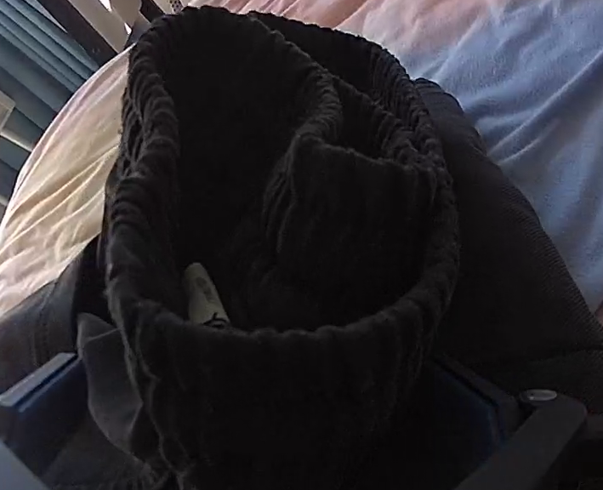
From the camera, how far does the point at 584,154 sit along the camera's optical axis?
24.7 centimetres

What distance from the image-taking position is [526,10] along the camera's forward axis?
0.33 metres

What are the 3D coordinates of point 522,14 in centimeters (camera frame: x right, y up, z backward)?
(12.7, 12.8, -32.8)

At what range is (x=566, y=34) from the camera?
295 mm

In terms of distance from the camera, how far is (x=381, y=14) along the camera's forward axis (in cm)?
43.2

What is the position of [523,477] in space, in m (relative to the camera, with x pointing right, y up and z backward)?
(0.028, -0.029, -0.072)

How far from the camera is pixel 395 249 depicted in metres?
0.13

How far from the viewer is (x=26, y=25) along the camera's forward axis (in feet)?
5.84

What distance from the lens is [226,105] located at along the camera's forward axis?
14.3cm

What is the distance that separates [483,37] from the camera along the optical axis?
1.115 ft

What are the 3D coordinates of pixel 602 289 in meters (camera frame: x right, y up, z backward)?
(0.108, -0.017, -0.210)

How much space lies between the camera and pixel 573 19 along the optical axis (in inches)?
11.63
